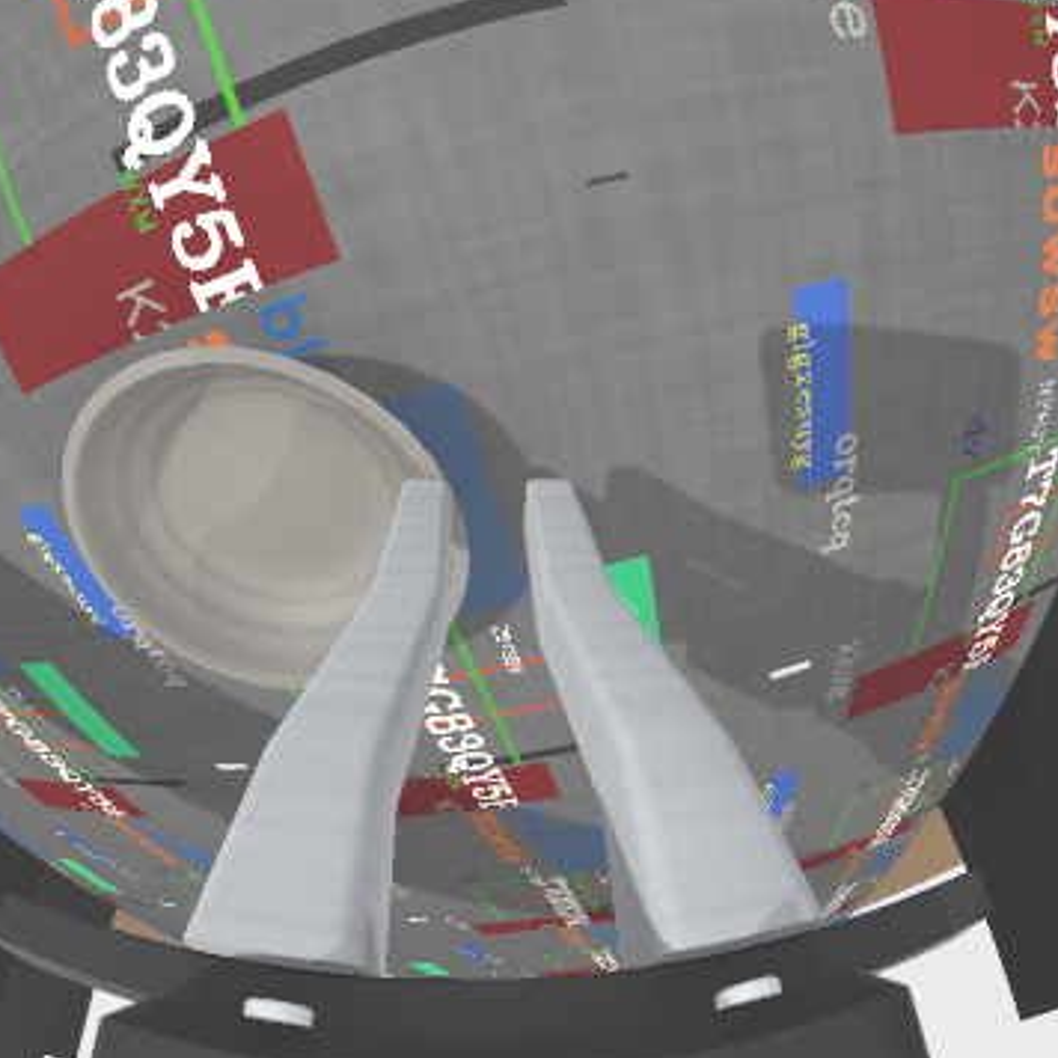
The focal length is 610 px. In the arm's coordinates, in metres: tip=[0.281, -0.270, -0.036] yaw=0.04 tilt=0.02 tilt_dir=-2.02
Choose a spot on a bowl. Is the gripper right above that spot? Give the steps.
Bowl: at (242, 506)
Where the gripper would land: (485, 432)
Offset right in the picture ≈ -0.055 m
Offset up in the picture ≈ -0.017 m
Picture right, in the arm's axes = (cos(yaw), sin(yaw)) = (cos(0.04), sin(0.04)) = (0.999, 0.040)
Picture up, in the arm's axes = (-sin(yaw), cos(yaw)) = (-0.040, 0.999)
Move = offset right × picture right + offset up × picture up = -0.055 × (0.999, 0.040) + (-0.017) × (-0.040, 0.999) = (-0.054, -0.019) m
Goal = tip + move = (0.281, -0.270) + (-0.054, -0.019) = (0.227, -0.289) m
Length of the move = √((-0.054)² + (-0.019)²) = 0.057 m
Lined up (within 0.02 m)? 0.057 ≥ 0.02, so no
